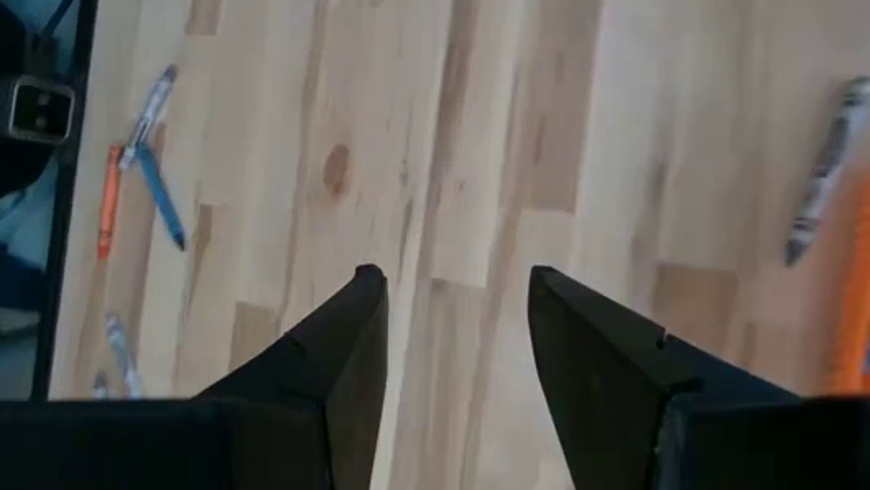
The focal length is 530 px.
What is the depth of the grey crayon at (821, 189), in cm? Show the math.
True size ≈ 9.3 cm
Endpoints: (793, 264), (864, 76)
Size in pixels = √((864 − 793)² + (264 − 76)²) = 201 px
Distance from the camera = focal length × true size ÷ size in pixels = 530 × 9.3 ÷ 201 = 24.5 cm
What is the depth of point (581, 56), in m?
0.295
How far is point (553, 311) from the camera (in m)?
0.091
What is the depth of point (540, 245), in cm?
30.0
